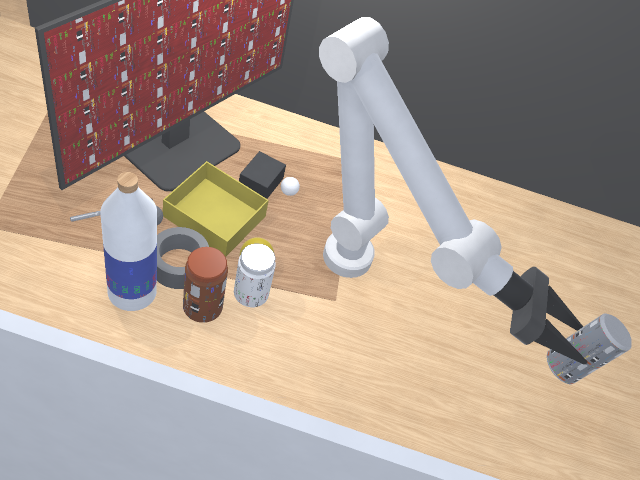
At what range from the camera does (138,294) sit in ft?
4.251

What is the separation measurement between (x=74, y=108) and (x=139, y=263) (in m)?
0.288

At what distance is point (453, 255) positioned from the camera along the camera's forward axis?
1106 millimetres

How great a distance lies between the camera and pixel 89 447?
0.963 meters

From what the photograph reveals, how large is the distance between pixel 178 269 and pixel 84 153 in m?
0.273

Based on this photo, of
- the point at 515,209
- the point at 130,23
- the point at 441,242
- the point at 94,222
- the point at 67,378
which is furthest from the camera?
the point at 515,209

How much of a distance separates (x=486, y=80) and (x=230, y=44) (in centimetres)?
60.4

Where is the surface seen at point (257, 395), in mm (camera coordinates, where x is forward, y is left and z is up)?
(1279, 108, -270)

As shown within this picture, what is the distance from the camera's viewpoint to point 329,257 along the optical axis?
1.445m

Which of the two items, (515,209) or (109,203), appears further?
(515,209)

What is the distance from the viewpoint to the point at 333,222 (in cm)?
138.4

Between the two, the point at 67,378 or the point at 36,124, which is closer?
the point at 67,378

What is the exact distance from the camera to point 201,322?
4.389 ft

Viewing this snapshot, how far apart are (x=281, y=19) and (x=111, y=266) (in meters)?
0.658

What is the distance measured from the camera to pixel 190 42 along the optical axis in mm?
1373

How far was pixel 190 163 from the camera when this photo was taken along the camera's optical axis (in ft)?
5.104

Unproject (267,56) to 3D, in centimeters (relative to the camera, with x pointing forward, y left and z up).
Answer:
(160.7, 11.5, 40.0)
